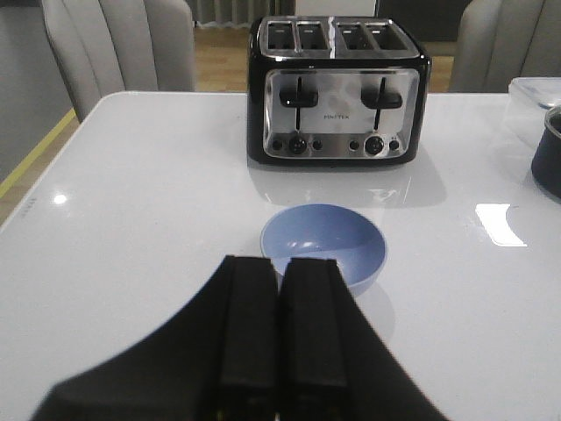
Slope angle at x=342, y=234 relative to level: 61°
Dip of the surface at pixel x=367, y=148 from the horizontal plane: 75°
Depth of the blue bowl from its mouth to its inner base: 4.8cm
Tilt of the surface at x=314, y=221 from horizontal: 67°
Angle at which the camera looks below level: 39°
